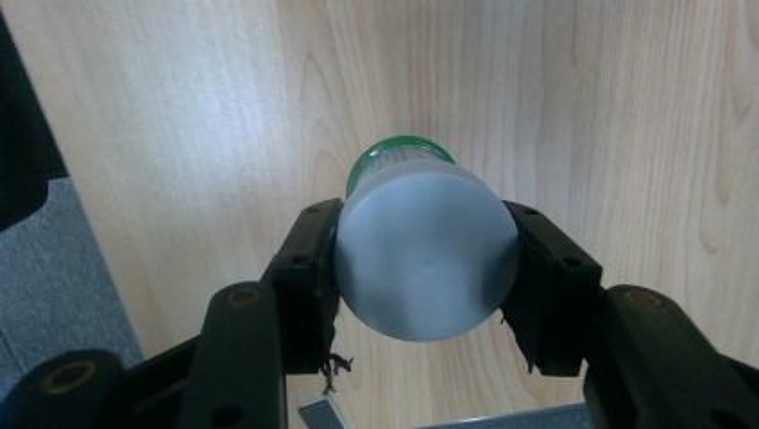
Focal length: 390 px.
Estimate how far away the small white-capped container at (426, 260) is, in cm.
8.5
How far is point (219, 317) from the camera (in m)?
0.064
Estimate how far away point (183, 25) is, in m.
0.173
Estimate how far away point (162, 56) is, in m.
0.177
